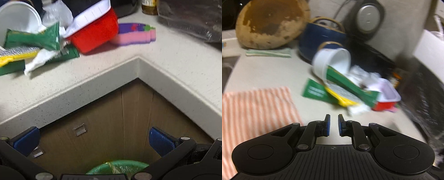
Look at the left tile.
| the white paper cup at <16, 22>–the spot at pixel <199, 118> distance | 52.1 cm |
| sensor-to-white paper cup at <16, 22> distance | 41.3 cm |
| the liner at <117, 167> to the yellow-and-silver packet at <16, 54> dist | 44.6 cm |
| more remote of the liner at <117, 167> and the spot at pixel <194, 97> | the liner at <117, 167> |
| the yellow-and-silver packet at <16, 54> z-depth | 28.2 cm |
| depth to the pink-and-purple sponge at <134, 35> | 35.8 cm |
